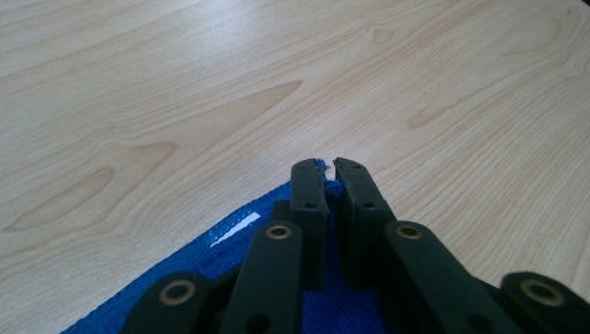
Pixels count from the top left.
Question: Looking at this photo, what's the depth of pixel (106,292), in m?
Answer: 0.100 meters.

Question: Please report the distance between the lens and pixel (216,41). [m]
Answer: Roughly 0.160 meters from the viewpoint.

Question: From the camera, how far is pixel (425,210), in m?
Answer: Roughly 0.142 meters.

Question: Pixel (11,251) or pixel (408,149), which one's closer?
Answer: Looks like pixel (11,251).

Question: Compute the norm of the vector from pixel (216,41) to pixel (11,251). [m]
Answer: 0.124 meters

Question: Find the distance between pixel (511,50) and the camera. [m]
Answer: Maybe 0.220 meters.

